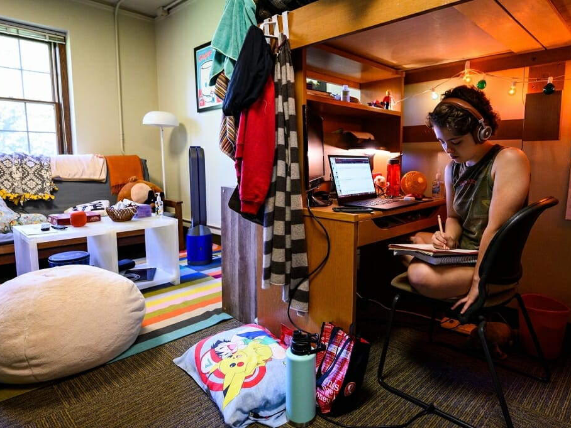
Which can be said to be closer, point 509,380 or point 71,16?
point 509,380

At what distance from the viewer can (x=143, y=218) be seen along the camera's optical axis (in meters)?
2.99

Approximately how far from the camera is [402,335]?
2.09 metres

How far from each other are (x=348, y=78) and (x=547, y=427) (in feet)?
7.07

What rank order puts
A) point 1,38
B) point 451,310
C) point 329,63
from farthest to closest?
point 1,38, point 329,63, point 451,310

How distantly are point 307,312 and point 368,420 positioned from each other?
0.54 m

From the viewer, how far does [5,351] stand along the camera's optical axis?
1.57m

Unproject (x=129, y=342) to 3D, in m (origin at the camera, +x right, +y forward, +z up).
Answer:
(-0.79, 1.93, -0.66)

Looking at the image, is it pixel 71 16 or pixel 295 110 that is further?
pixel 71 16

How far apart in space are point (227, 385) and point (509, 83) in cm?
216

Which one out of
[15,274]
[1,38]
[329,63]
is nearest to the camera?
[329,63]

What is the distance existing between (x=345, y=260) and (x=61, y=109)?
13.4 feet

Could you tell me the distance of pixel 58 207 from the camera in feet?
12.0

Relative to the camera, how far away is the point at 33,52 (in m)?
4.07

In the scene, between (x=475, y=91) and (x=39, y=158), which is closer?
(x=475, y=91)

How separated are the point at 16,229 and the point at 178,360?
5.61 ft

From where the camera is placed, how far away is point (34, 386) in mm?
1669

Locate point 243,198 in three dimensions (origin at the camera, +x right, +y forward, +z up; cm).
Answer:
(-18, 164, 7)

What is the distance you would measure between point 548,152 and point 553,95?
299mm

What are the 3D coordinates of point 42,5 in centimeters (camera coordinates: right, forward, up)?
(-248, 390, 214)

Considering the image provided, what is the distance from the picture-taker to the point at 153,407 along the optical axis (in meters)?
1.51

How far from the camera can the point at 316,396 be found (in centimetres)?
148

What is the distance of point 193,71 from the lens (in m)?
4.19
